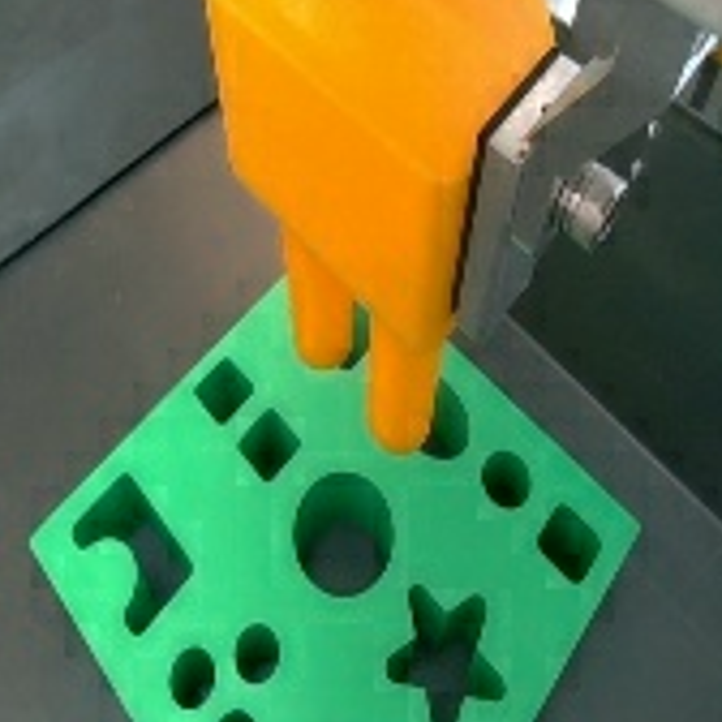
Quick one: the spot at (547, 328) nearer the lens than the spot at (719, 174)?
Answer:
no
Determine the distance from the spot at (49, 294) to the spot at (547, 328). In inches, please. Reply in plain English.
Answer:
In the real scene, the spot at (49, 294) and the spot at (547, 328) are separated by 14.1 in, point to point.
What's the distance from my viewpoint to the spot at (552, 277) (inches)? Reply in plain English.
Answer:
The distance from the camera to the spot at (552, 277) comes out to 17.2 in.
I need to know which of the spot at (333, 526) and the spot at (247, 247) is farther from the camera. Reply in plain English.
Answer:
Of the two, the spot at (333, 526) and the spot at (247, 247), the farther is the spot at (247, 247).
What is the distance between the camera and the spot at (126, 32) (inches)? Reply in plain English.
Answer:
In camera coordinates, the spot at (126, 32) has a depth of 21.0 in.
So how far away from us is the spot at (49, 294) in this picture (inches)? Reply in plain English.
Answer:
The distance between the lens and the spot at (49, 294) is 19.0 in.
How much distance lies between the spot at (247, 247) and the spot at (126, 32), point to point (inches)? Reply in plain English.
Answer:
Going straight from the spot at (247, 247) to the spot at (126, 32) covers 7.0 in.
